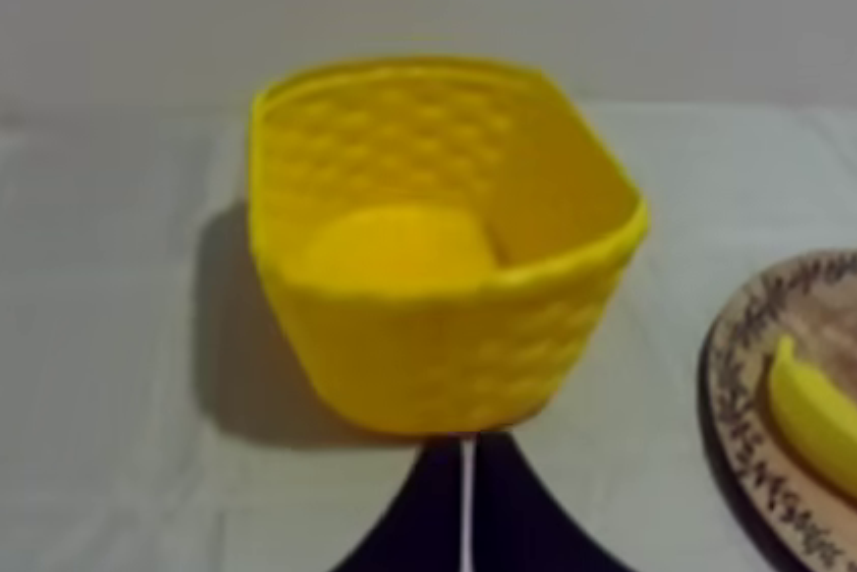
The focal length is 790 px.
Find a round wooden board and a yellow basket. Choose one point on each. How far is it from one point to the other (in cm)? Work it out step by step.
Round wooden board: pixel (843, 296), depth ≈ 50.0 cm
Yellow basket: pixel (422, 133), depth ≈ 53.4 cm
Offset across the image ≈ 31.4 cm
Depth offset = 53.4 − 50.0 = 3.4 cm
Distance = √(offset across the image² + depth offset²) = √(31.4² + 3.4²) = 31.6 cm
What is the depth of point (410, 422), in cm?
38.8
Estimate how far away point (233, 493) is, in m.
0.376
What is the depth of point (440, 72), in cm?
50.9
